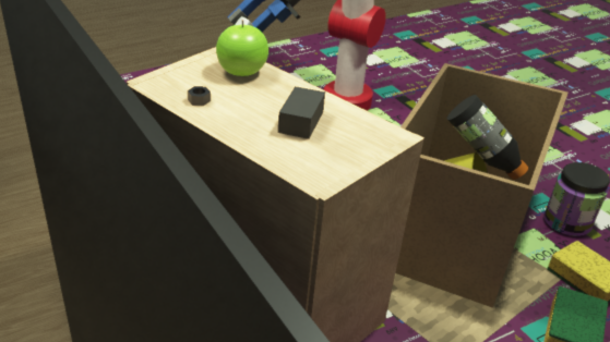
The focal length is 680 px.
Looking through the camera, the bottle at pixel <488, 136> is about 40.6 in away.
The camera is separated from the block at pixel <301, 112> by 31.1 in.
The z-distance from the camera to the sponge at pixel <576, 326> is 38.3 in.
Between point <395, 20> and point <50, 88>, the more distant from the lens is point <395, 20>.
Going straight from the block at pixel <301, 112> to point <193, 85> covers 6.9 in.
As for point <193, 85> and point <550, 203>, the farther away is point <550, 203>.
Along the camera's viewing axis, point <595, 207> is 45.3 in out.
